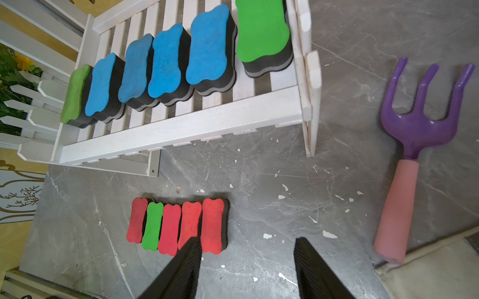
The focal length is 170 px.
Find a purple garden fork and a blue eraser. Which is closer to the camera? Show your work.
Purple garden fork: pixel (419, 132), depth ~ 19.5 cm
Blue eraser: pixel (170, 88), depth ~ 14.8 cm
Depths: 14.8 < 19.5
Answer: blue eraser
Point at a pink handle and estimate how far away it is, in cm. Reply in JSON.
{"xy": [395, 224], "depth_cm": 17.6}
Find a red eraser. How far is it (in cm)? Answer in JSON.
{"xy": [172, 211], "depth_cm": 27.6}
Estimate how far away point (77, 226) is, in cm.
38.0
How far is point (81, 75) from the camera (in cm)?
20.6
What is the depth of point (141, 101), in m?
0.165
